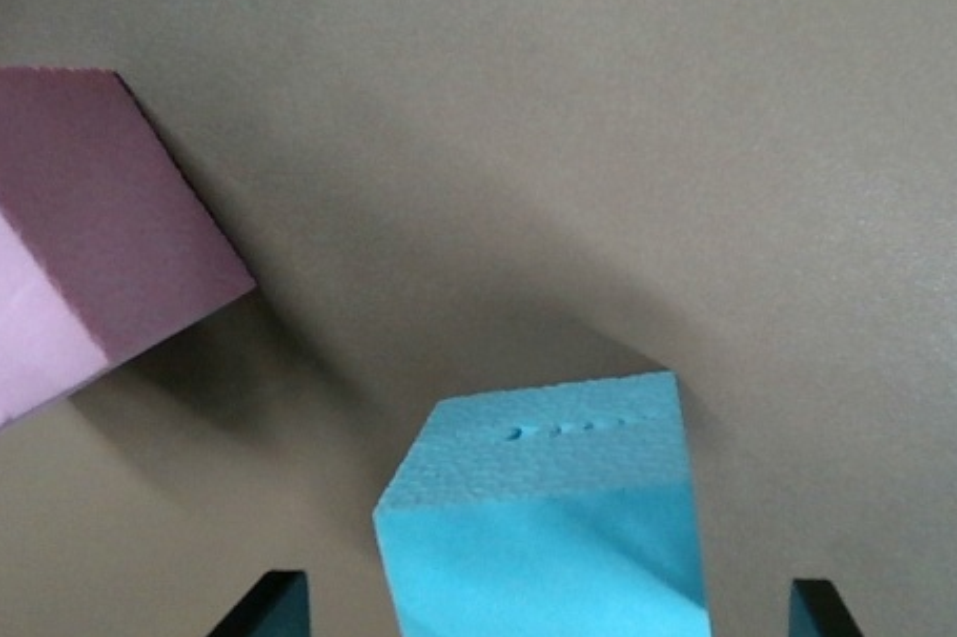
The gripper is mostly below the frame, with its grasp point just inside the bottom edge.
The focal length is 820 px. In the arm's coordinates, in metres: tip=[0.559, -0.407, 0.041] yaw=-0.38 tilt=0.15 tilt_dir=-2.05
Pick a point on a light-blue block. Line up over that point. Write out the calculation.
Light-blue block: at (554, 610)
Spot straight below the gripper: (550, 619)
Offset right in the image ~ 0.002 m
Offset up in the image ~ 0.009 m
Image right, in the arm's axes = (cos(yaw), sin(yaw)) = (cos(-0.38), sin(-0.38)) = (0.929, -0.371)
Image up, in the arm's axes = (-sin(yaw), cos(yaw)) = (0.371, 0.929)
Move = offset right * image right + offset up * image up = 0.002 * (0.929, -0.371) + 0.009 * (0.371, 0.929) = (0.005, 0.008) m
New position = tip + move = (0.559, -0.407) + (0.005, 0.008) = (0.564, -0.399) m
Length of the move = sqrt(0.005**2 + 0.008**2) = 0.009 m
Lined up before moving (within 0.02 m)? 0.009 < 0.02, so yes
